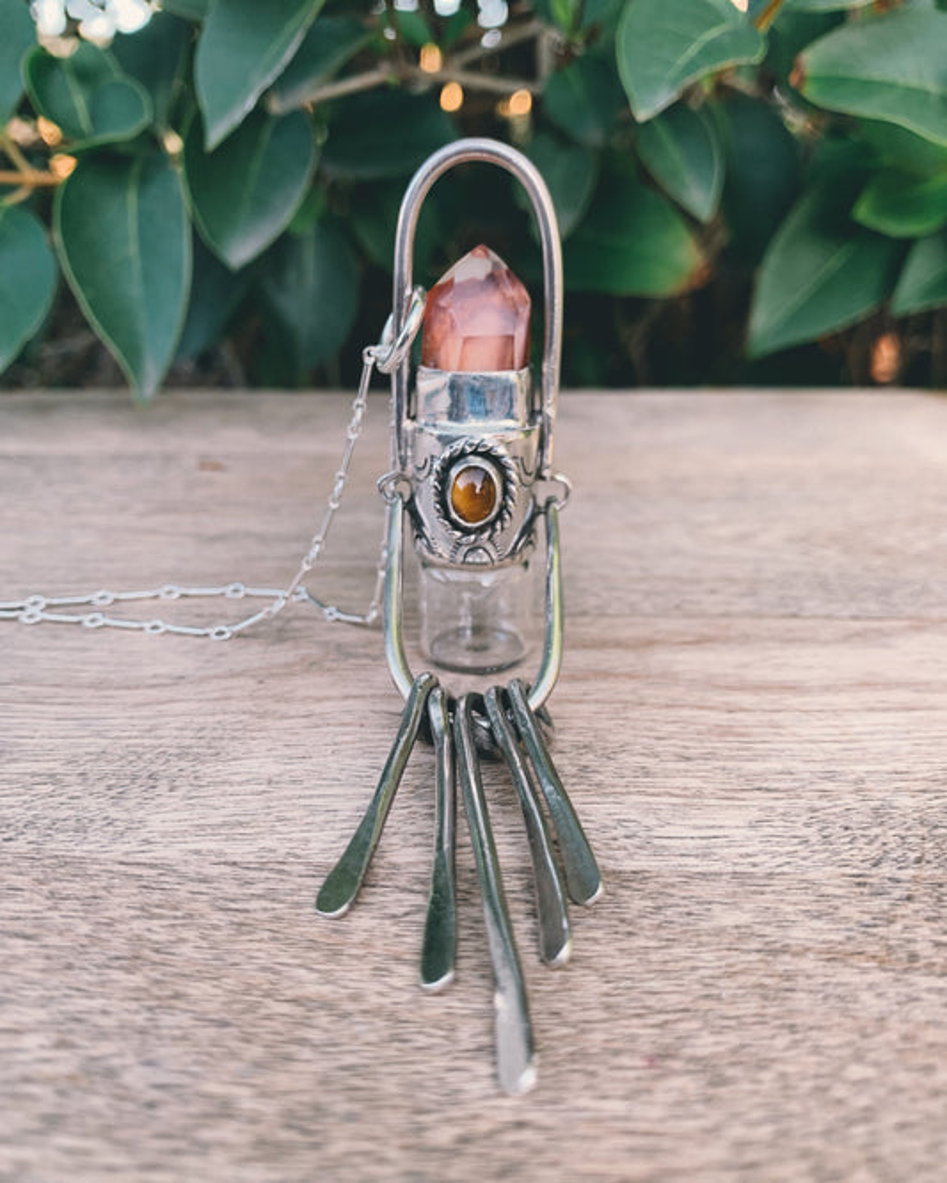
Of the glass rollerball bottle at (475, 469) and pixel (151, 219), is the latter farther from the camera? Yep
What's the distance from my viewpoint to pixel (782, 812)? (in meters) 0.156 meters
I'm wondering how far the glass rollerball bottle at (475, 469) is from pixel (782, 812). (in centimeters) 5.0 centimeters
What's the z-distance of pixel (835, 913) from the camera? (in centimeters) 14.3 centimeters
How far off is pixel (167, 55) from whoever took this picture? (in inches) 9.7 inches
